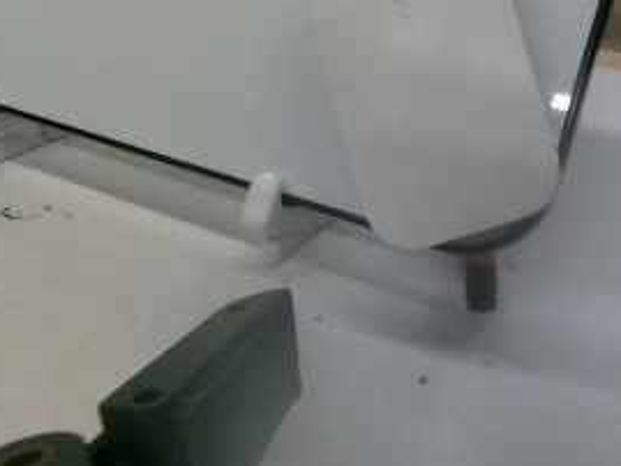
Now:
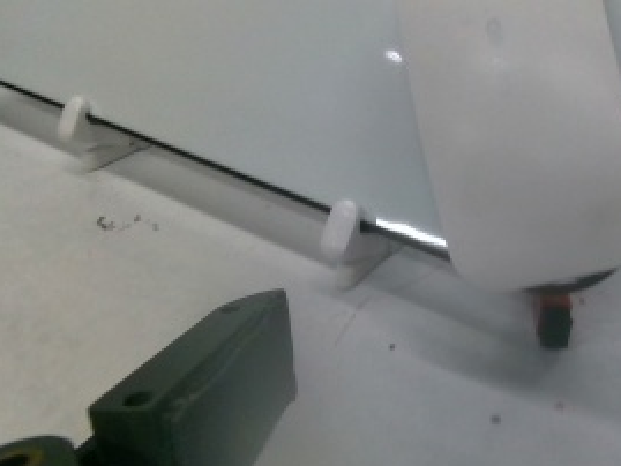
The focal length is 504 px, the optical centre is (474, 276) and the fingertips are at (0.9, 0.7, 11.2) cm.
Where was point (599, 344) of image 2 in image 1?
[527, 305]
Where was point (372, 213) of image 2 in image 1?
[294, 185]
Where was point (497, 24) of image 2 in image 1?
[407, 7]
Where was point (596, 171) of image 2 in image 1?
[503, 126]
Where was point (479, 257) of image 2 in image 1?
[394, 215]
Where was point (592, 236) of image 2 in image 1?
[502, 187]
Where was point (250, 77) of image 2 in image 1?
[161, 55]
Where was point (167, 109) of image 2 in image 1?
[76, 92]
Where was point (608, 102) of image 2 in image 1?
[515, 68]
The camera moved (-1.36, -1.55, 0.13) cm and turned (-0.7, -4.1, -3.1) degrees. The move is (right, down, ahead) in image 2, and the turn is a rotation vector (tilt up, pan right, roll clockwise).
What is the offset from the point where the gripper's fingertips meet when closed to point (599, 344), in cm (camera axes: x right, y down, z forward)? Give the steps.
Same point in image 1: (527, 305)
Lens distortion: small
Without the rotation = (527, 305) rotated by (0.7, 4.1, 3.1) degrees = (562, 303)
Shift in y = 303 - 344 = -41 px
Pixels from centre = 303 - 276 = 27 px
Depth = (focal length * move down - pixels from centre * move ahead) / shift = (504 * (-1.55) - 27 * 0.13) / (-41) = (-781.2 - 3.51) / (-41) = -784.71 / (-41) = 19.1 cm
Right of the camera = (x - centre x) * depth / focal length = (599 - 474) * 19.1 / 504 = 4.7 cm
Down from the camera = (y - centre y) * depth / focal length = (344 - 276) * 19.1 / 504 = 2.6 cm
Offset = (right, down, depth) - fingertips = (4.7, 2.6, 19.1) - (0.9, 0.7, 11.2) = (3.8, 1.9, 7.9) cm
Is that point where the fingertips would close? no
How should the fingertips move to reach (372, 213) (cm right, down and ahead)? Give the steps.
Same point in image 1: (294, 185)
Lens distortion: small
Without the rotation = (294, 185) rotated by (0.7, 4.1, 3.1) degrees = (339, 172)
Shift in y = 172 - 213 = -41 px
Pixels from centre = 172 - 276 = -104 px
Depth = (focal length * move down - pixels from centre * move ahead) / shift = (504 * (-1.55) - (-104) * 0.13) / (-41) = (-781.2 - (-13.52)) / (-41) = -767.68 / (-41) = 18.7 cm
Right of the camera = (x - centre x) * depth / focal length = (372 - 474) * 18.7 / 504 = -3.8 cm
Down from the camera = (y - centre y) * depth / focal length = (213 - 276) * 18.7 / 504 = -2.3 cm
Offset = (right, down, depth) - fingertips = (-3.8, -2.3, 18.7) - (0.9, 0.7, 11.2) = (-4.7, -3.0, 7.5) cm
Is that point where the fingertips would close? no
